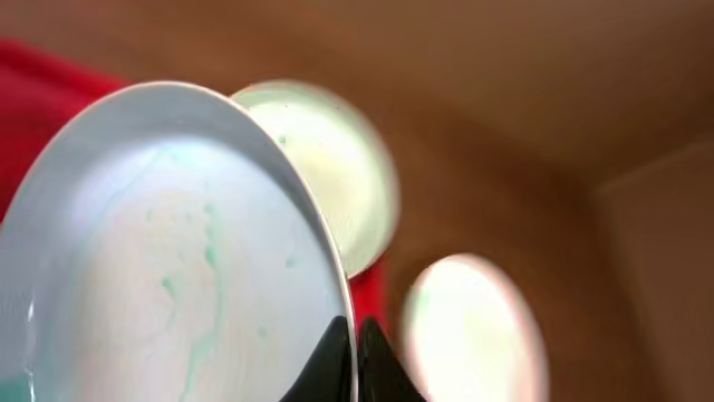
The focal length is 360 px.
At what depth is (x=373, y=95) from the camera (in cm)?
50.7

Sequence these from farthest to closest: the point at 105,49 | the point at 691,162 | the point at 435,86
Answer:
the point at 691,162 → the point at 435,86 → the point at 105,49

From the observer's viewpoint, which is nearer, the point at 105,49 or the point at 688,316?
the point at 105,49

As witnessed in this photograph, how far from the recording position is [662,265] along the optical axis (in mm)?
651

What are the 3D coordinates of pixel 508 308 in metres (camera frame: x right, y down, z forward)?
(0.194, 0.137, 0.452)

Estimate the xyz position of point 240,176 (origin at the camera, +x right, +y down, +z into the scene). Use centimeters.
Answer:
(-4.0, -0.8, 12.9)

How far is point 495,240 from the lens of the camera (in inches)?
20.34

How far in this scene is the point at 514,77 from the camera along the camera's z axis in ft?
1.81

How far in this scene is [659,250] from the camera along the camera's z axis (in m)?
0.66

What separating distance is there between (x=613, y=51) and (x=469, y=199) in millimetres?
291

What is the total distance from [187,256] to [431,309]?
0.30m

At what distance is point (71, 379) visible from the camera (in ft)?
0.45

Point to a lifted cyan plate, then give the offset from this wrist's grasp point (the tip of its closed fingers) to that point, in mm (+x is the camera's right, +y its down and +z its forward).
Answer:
[167, 257], offset (-73, -12, 48)

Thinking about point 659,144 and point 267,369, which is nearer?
point 267,369

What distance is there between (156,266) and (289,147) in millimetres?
215

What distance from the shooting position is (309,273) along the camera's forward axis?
0.383 feet

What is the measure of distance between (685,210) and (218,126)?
834 millimetres

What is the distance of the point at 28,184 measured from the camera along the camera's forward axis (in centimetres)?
15.1
